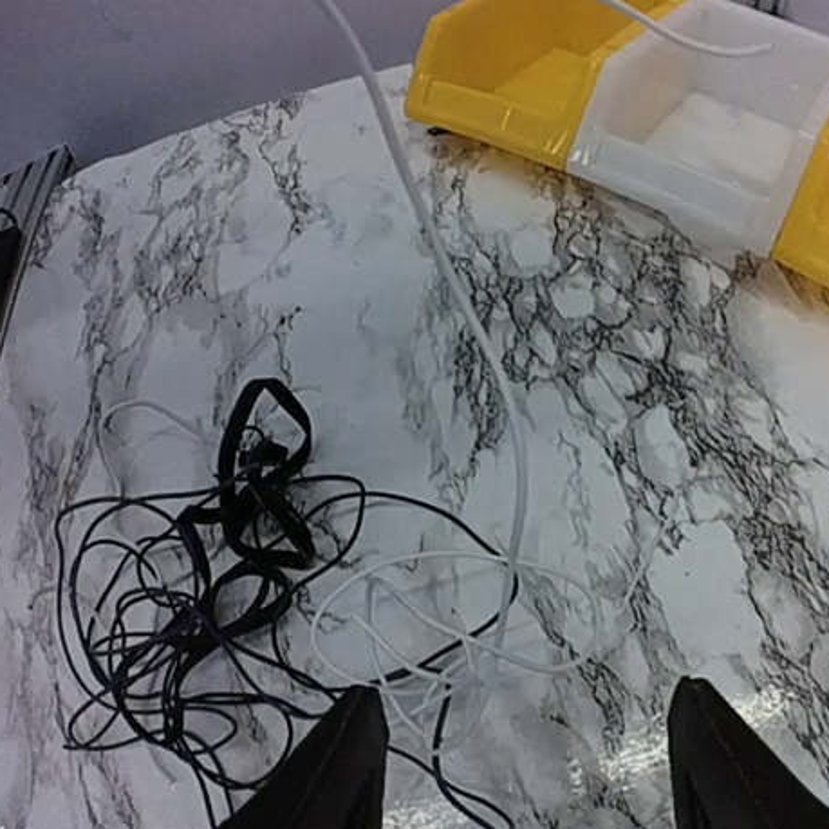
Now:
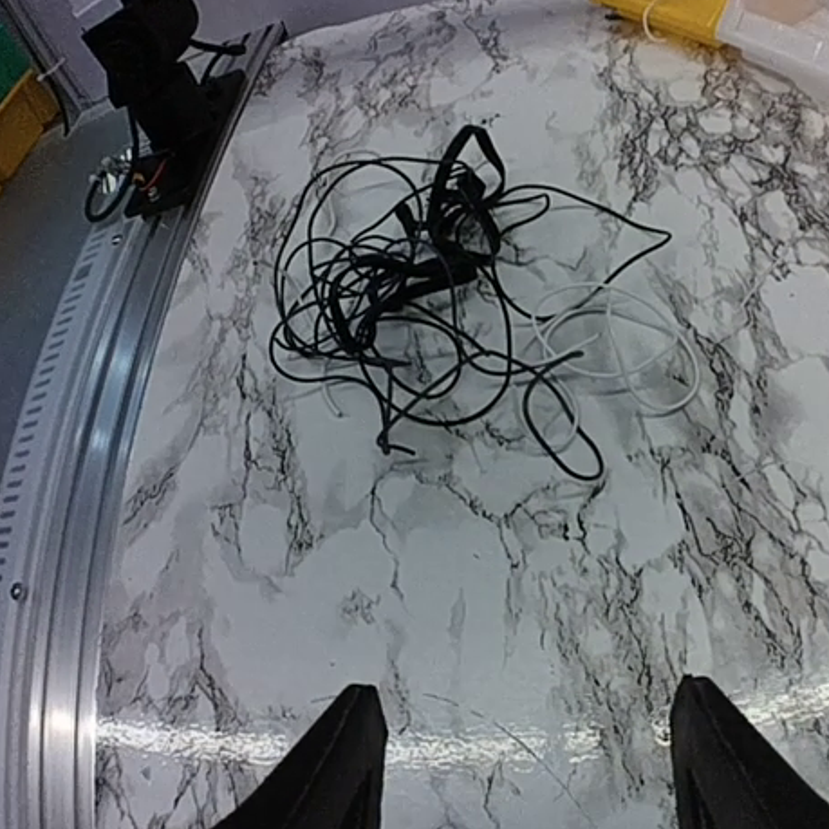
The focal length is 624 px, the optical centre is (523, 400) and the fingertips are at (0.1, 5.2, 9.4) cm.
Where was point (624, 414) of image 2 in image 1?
[497, 772]
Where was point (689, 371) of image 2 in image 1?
[568, 707]
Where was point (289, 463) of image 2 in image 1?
out of view
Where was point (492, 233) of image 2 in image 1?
[299, 536]
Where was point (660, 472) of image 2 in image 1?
out of view
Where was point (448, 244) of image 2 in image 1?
[249, 551]
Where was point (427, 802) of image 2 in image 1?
out of view
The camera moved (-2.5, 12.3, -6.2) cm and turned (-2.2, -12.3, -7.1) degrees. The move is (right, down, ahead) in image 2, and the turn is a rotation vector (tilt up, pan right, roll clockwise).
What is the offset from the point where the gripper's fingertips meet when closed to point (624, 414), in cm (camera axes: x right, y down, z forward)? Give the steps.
Same point in image 1: (497, 772)
Lens distortion: too large to triangulate
Depth ≈ 26.6 cm
Right of the camera = (x - centre x) × depth / focal length = (624 - 523) × 26.6 / 624 = 4.3 cm
Down from the camera = (y - centre y) × depth / focal length = (414 - 400) × 26.6 / 624 = 0.6 cm
From the fingertips = (right, down, depth) - fingertips = (4.3, 0.6, 26.6) - (0.1, 5.2, 9.4) = (4.2, -4.6, 17.2) cm
Would the fingertips close on that exact spot? no
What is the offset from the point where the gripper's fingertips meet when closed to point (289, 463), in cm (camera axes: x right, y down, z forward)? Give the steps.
Same point in image 1: out of view, so can't triangulate
Depth ≈ 28.0 cm
Right of the camera ≈ -11.0 cm
Down from the camera ≈ 3.0 cm
From the fingertips = (right, down, depth) - fingertips = (-11.0, 3.0, 28.0) - (0.1, 5.2, 9.4) = (-11.1, -2.2, 18.6) cm
Would the fingertips close on that exact spot? no
